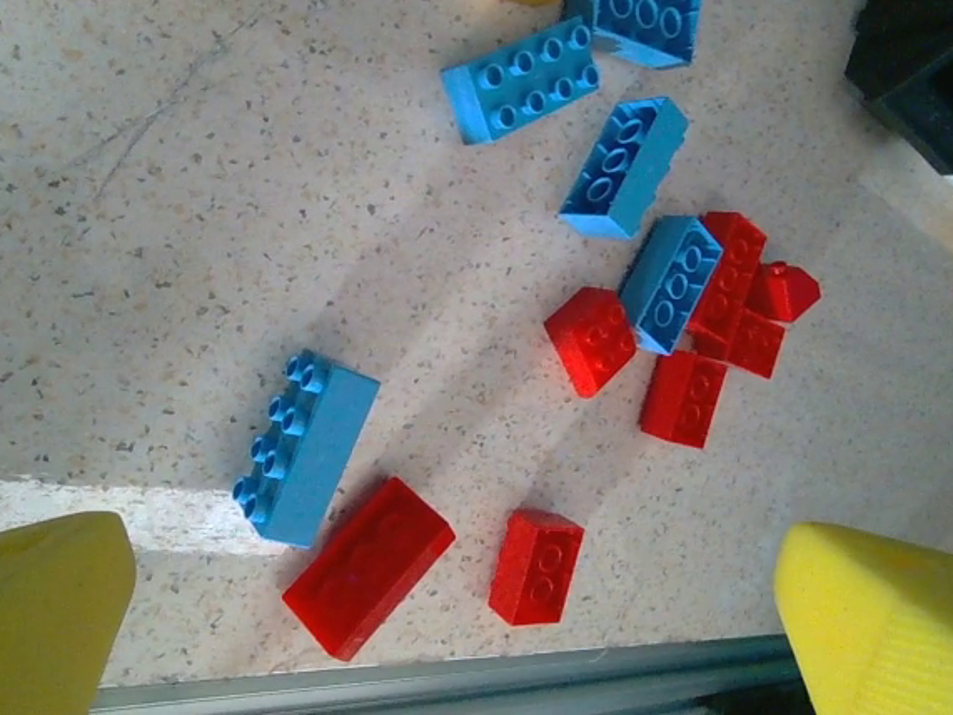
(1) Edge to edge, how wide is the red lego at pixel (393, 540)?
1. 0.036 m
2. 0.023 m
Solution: 1
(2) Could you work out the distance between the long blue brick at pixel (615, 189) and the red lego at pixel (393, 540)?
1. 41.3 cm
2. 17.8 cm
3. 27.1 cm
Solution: 2
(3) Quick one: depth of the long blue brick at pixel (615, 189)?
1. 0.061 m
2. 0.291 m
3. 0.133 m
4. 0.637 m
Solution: 2
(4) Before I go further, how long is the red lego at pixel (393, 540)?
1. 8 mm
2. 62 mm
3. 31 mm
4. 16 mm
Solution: 2
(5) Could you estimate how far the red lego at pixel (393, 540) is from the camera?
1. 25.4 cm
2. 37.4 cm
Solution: 1
